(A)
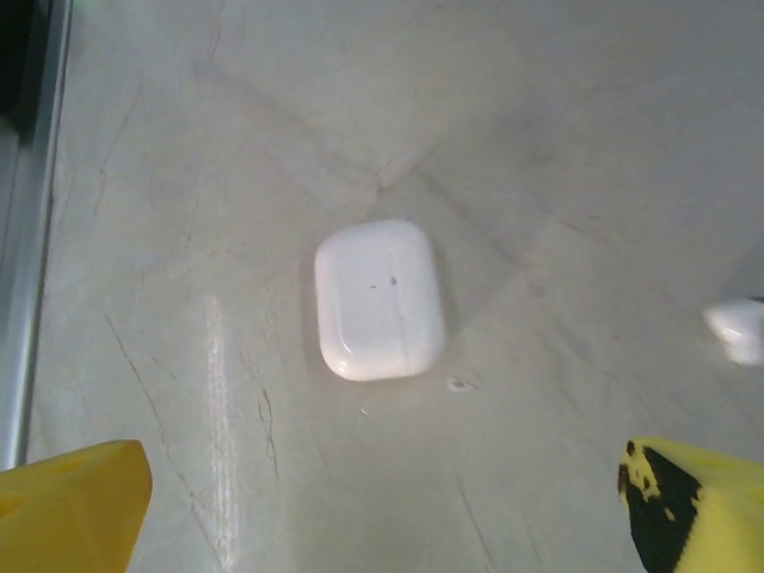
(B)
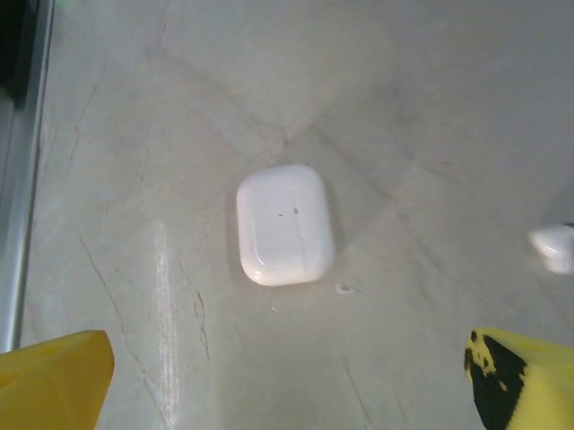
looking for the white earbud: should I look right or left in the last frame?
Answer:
Right
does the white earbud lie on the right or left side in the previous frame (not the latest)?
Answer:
Right
